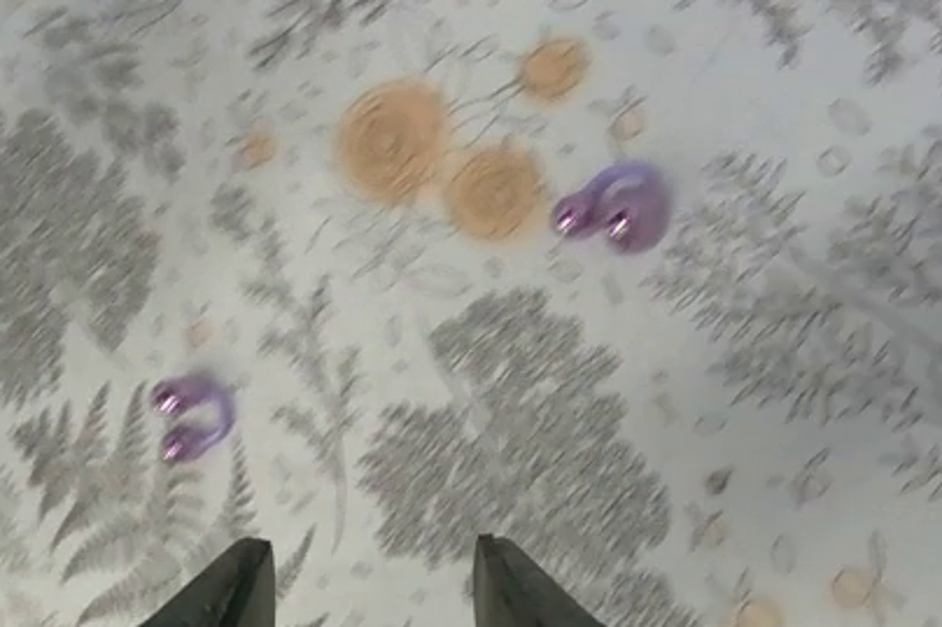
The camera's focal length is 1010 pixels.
How far should the jaws open to grab the pale purple earbud near (x=619, y=208)? Tell me briefly.
Probably around 1.0 inches.
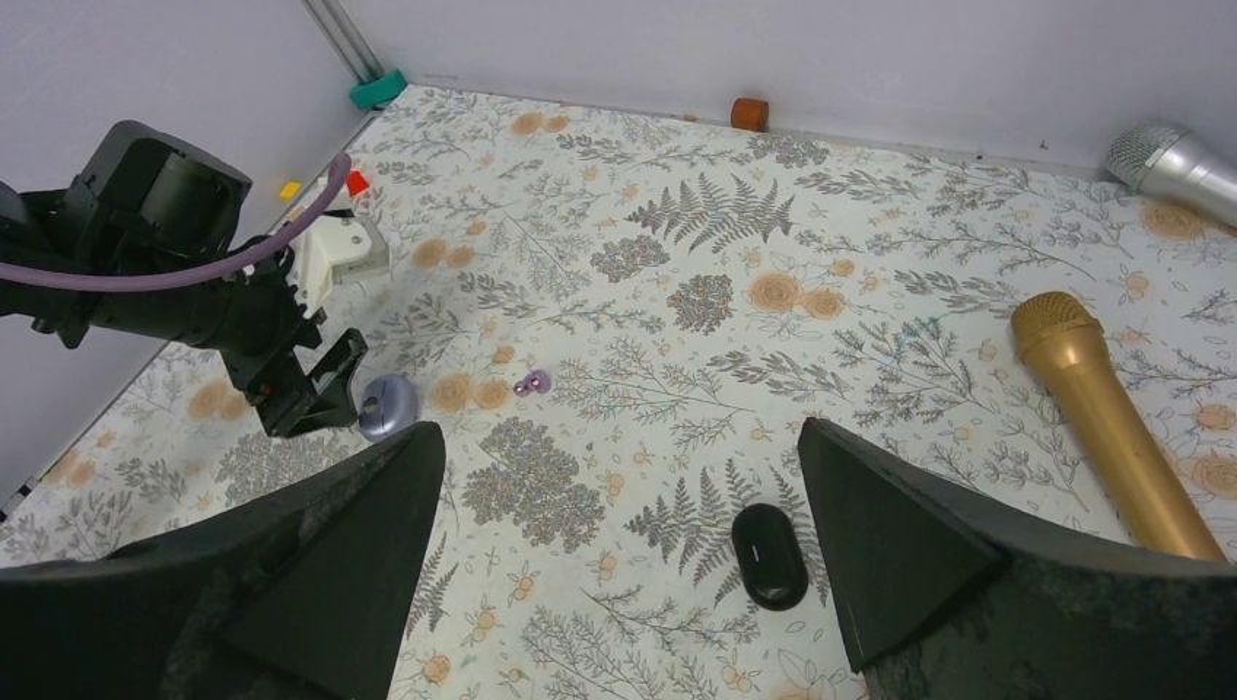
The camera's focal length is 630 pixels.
How far should the jaws open to grab the black oval case? Tell me briefly.
Probably around 1.5 inches.
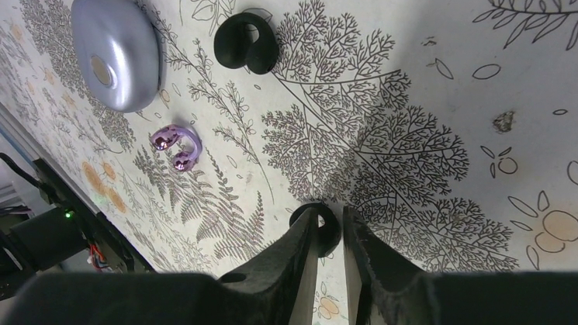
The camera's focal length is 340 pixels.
How far should the jaws open to grab the earbud near (x=238, y=53)? Tell me briefly.
Probably around 1.0 inches.
